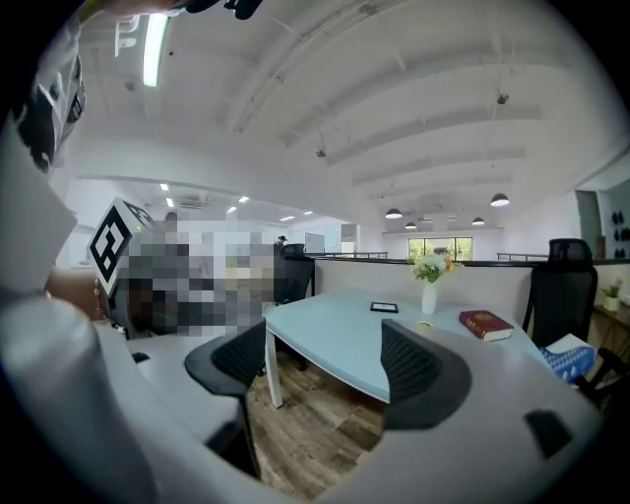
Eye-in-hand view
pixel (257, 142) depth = 2.66 m.
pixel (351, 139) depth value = 3.04 m.
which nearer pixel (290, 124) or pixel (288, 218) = Pixel (290, 124).
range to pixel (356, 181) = 4.80 m.
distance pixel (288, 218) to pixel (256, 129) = 3.83 m.
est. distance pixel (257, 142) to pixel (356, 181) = 3.39 m.
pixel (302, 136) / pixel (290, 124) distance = 0.39 m.
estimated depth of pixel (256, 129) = 2.48 m.
